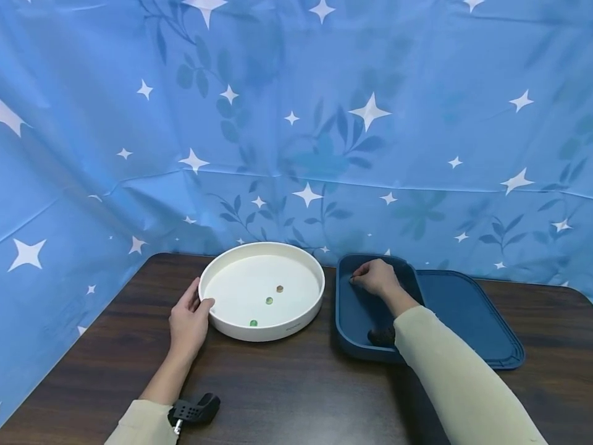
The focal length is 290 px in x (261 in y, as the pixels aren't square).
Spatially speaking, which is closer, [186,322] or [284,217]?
[186,322]

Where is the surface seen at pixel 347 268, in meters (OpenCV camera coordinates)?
(0.117, 0.117, 0.664)

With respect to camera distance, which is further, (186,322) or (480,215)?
(480,215)

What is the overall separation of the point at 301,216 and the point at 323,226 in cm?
5.4

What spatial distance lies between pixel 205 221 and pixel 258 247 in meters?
0.14

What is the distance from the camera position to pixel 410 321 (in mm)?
416

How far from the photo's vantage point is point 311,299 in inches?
23.00

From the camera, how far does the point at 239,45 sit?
0.43 metres

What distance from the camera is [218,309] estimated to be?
1.927ft

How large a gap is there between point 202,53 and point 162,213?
13.93 inches

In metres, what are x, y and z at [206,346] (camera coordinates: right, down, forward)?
(-0.160, 0.246, 0.519)

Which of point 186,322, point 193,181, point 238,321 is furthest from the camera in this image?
point 193,181

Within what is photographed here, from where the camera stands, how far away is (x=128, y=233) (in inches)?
24.71

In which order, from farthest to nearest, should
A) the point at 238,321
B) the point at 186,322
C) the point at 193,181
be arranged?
1. the point at 193,181
2. the point at 238,321
3. the point at 186,322

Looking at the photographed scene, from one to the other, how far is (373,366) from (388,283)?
0.16 meters

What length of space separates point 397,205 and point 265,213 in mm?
278

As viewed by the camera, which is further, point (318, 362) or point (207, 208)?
point (207, 208)

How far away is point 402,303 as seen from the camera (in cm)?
46.0

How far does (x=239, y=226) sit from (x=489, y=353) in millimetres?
571

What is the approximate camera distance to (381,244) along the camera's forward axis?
0.64m

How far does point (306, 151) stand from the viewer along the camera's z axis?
52.6cm

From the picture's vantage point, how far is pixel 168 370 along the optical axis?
425 millimetres

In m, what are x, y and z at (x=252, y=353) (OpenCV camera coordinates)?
(-0.077, 0.254, 0.510)
